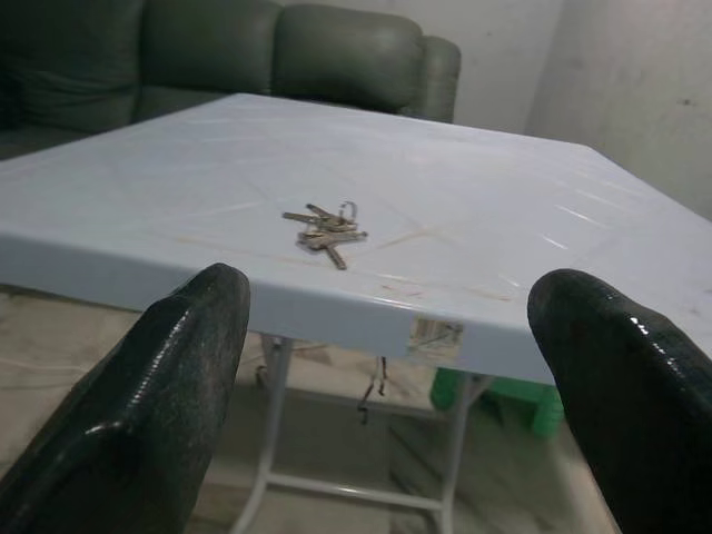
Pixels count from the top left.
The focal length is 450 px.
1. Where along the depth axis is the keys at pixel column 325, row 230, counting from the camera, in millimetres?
around 356 mm
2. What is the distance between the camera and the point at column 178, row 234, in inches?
around 13 in
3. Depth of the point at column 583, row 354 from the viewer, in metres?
around 0.08 m
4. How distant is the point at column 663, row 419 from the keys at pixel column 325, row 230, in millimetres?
around 305 mm
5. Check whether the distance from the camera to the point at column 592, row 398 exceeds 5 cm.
yes
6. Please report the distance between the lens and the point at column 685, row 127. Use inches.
around 35 in
